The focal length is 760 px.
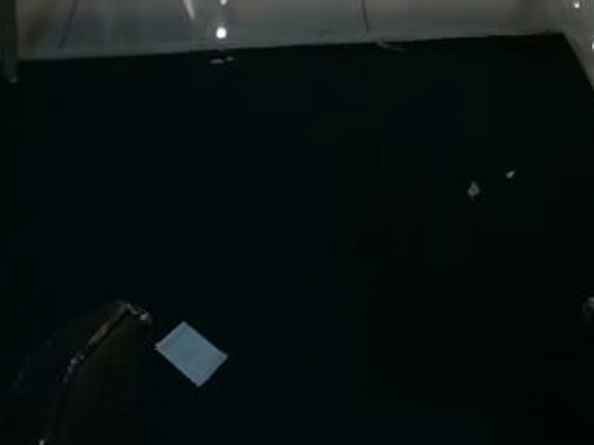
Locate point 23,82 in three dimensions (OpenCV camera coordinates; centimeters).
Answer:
(-45.5, -23.2, 129.3)

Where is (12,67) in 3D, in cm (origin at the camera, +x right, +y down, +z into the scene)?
(-47.1, -25.5, 128.6)

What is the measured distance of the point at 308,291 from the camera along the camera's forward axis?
0.979m

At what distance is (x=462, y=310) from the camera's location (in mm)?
951

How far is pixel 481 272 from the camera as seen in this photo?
3.238 feet

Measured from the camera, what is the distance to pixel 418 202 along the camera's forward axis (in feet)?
3.519

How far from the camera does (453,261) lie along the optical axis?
100.1cm

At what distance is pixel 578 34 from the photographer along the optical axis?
4.324 feet

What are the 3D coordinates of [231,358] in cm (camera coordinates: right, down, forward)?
(-7.7, 16.4, 92.2)

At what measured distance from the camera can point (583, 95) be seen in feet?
3.972

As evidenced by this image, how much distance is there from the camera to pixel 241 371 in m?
0.910

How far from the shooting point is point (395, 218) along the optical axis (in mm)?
1053
